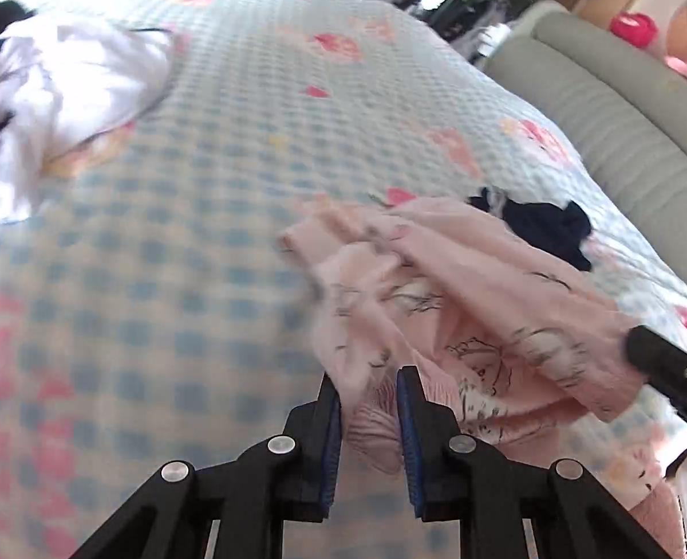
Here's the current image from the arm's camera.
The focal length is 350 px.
The spot at x=430, y=530 vs the spot at x=411, y=139: is the first one nearer the camera? (Y/N)
Answer: Y
Can the camera see the grey padded headboard right now? (Y/N)
Answer: Y
At which pixel can you see the blue-check bedspread, and how far away, in centimetres? Write "can't see it" for anything that's not in the picture.
Answer: x=176, y=192, 21.7 centimeters
Distance from camera: which is greater, the spot at x=257, y=461 or the spot at x=540, y=9?
Answer: the spot at x=540, y=9
